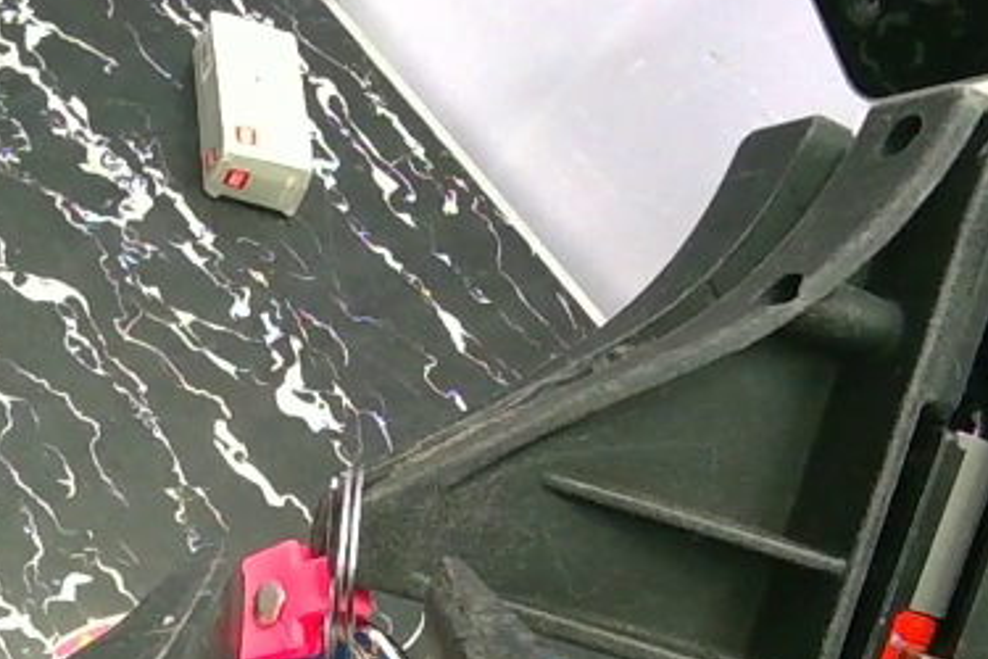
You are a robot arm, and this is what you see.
How far into the scene is the small white box @ (x=251, y=112), counting from the camera? 576 millimeters
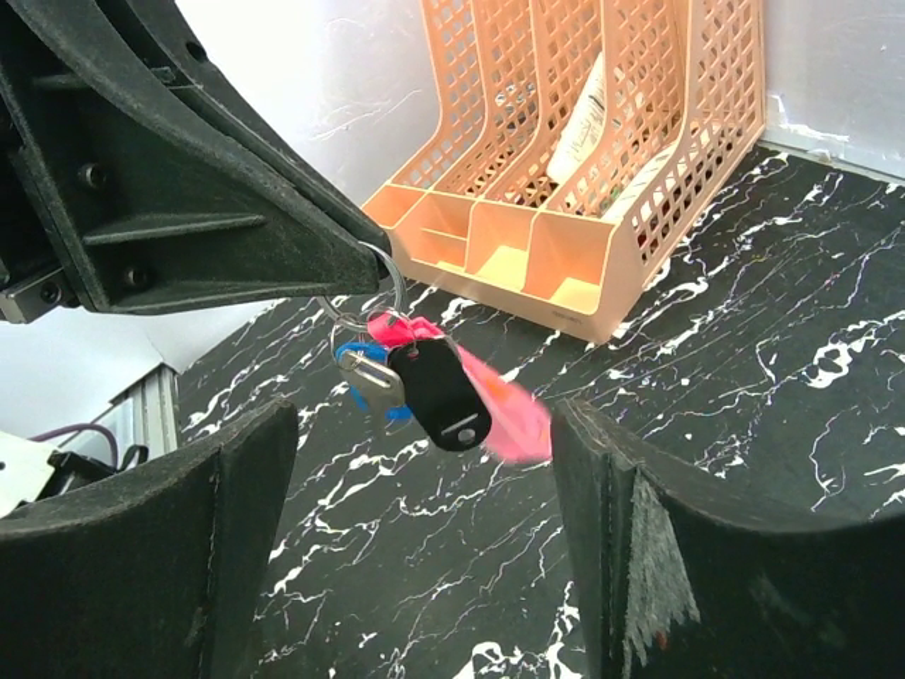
How far into the scene is the blue tag @ (x=375, y=352), counting from the camera? 171 millimeters
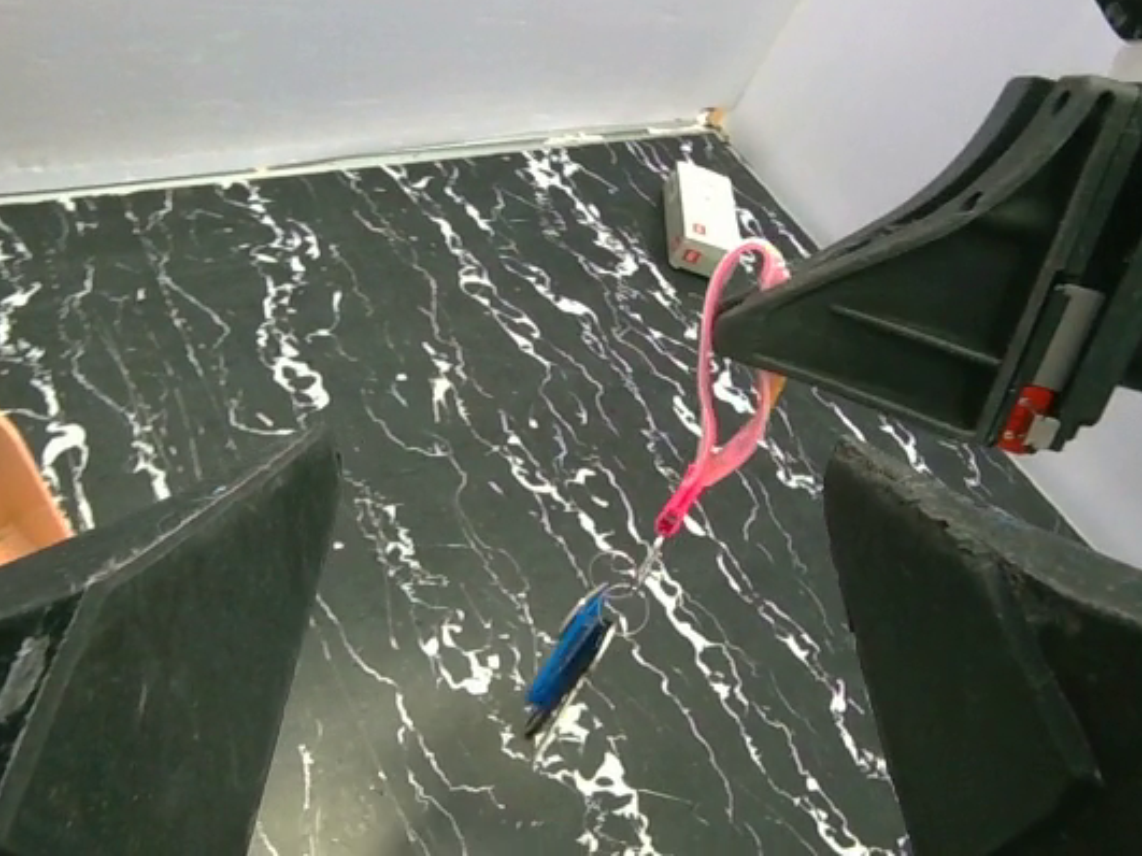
How far into the scene is the small white box @ (x=700, y=198), counting from the camera? 752 millimeters
